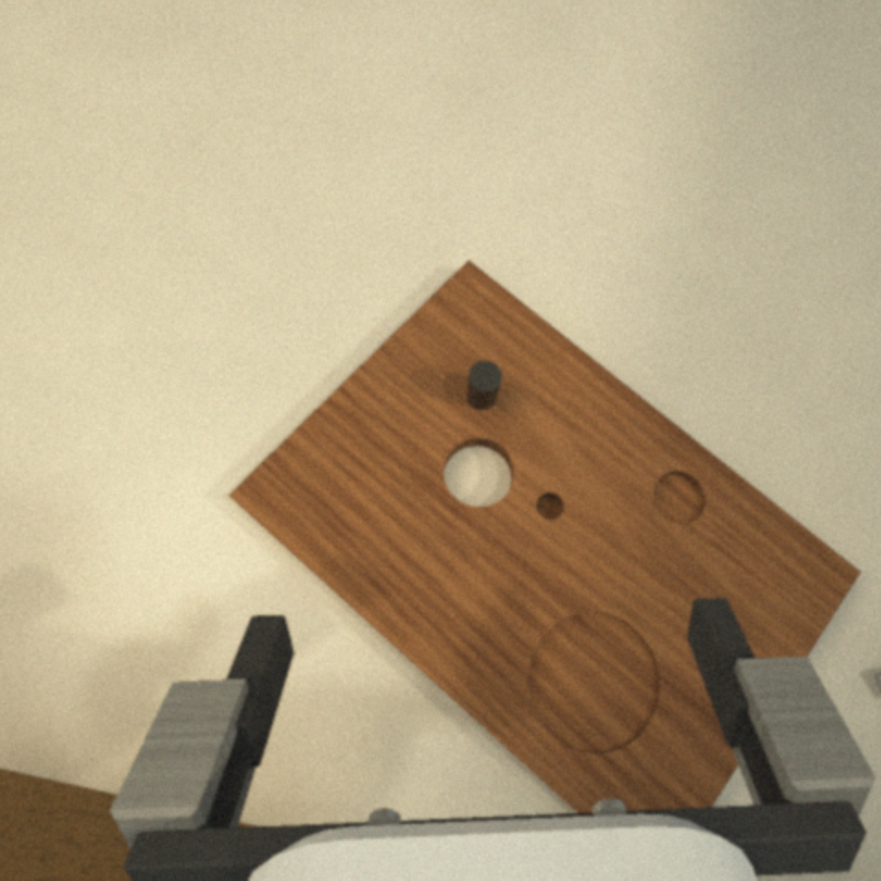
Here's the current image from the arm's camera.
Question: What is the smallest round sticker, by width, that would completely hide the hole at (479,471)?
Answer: 1.0 in

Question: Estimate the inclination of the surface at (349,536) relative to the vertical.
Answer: 90 degrees

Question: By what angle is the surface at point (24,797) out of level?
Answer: 90 degrees

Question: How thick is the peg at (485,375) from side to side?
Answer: 0.5 in

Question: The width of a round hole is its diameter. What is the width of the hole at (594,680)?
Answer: 1.8 in

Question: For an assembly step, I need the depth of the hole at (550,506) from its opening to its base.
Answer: 0.4 in

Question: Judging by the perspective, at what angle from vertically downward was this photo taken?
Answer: 17 degrees

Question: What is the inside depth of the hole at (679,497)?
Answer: 0.2 in

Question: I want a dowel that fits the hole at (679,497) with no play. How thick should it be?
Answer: 0.8 in

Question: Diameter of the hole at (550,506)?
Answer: 0.4 in

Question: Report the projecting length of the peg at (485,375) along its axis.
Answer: 0.8 in

